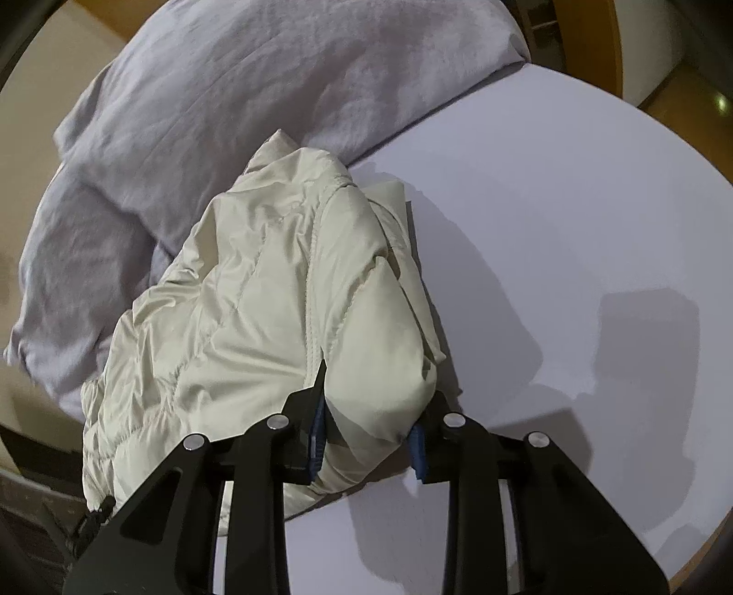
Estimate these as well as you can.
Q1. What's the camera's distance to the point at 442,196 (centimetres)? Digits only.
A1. 20.6

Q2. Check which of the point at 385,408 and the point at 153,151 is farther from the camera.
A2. point at 153,151

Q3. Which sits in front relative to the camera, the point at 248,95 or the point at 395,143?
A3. point at 248,95

